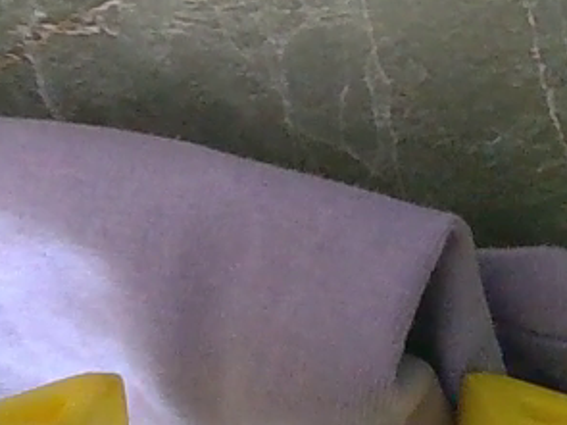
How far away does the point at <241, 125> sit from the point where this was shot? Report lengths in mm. 124 millimeters
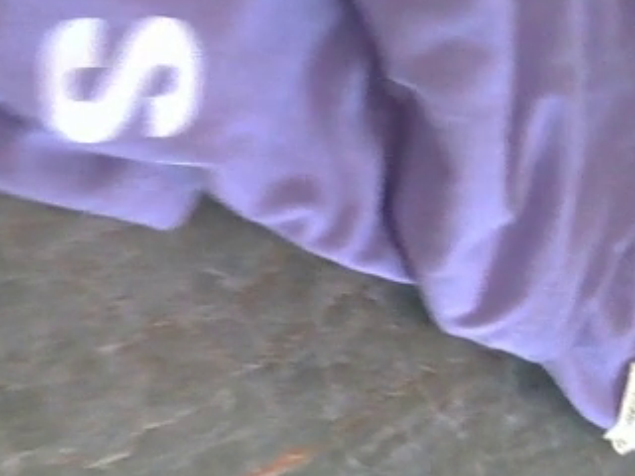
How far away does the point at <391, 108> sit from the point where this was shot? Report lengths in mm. 210 millimeters
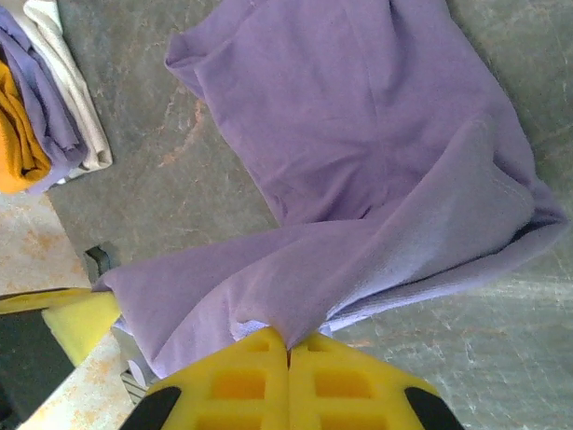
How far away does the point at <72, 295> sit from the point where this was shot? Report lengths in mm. 215 millimeters
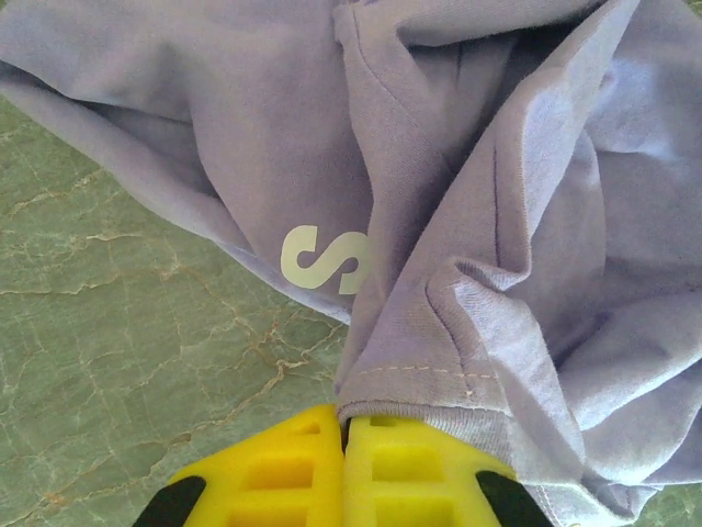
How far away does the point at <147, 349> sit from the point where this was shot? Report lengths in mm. 197 millimeters
